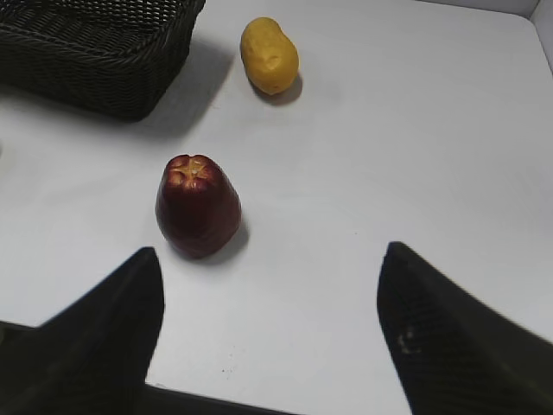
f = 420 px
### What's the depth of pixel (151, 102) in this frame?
About 0.466 meters from the camera.

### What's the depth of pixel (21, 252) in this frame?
About 0.372 meters from the camera.

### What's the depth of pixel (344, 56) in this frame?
About 0.561 meters from the camera.

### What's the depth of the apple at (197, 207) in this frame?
About 0.326 meters from the camera.

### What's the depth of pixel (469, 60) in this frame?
About 0.561 meters from the camera.

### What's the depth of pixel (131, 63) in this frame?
About 0.380 meters from the camera.

